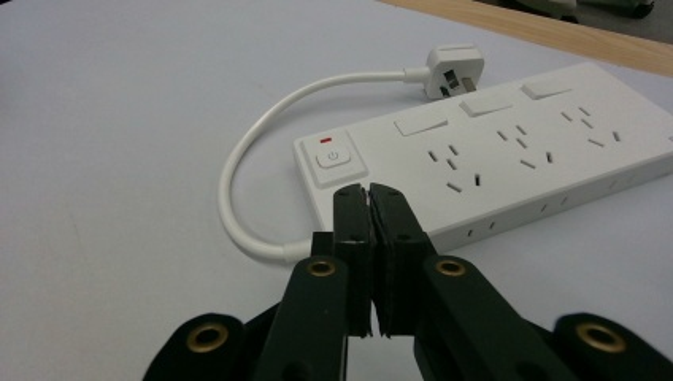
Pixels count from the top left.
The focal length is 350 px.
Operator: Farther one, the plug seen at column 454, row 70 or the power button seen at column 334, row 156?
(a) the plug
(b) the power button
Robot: (a) the plug
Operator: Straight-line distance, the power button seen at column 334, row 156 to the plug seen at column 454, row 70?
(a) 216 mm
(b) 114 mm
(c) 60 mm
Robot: (b) 114 mm
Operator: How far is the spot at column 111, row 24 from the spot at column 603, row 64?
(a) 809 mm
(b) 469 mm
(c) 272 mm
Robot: (b) 469 mm
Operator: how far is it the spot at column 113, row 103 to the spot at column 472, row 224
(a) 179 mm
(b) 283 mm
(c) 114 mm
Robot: (b) 283 mm
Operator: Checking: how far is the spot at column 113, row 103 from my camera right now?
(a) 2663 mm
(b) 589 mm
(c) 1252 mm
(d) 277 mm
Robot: (d) 277 mm
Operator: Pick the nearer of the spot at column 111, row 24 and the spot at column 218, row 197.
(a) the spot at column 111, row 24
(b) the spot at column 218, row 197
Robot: (b) the spot at column 218, row 197
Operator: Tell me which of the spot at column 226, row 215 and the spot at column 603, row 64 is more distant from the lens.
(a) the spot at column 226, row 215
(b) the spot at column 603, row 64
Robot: (b) the spot at column 603, row 64
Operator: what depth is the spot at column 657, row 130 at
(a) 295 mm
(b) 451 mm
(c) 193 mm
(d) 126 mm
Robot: (c) 193 mm
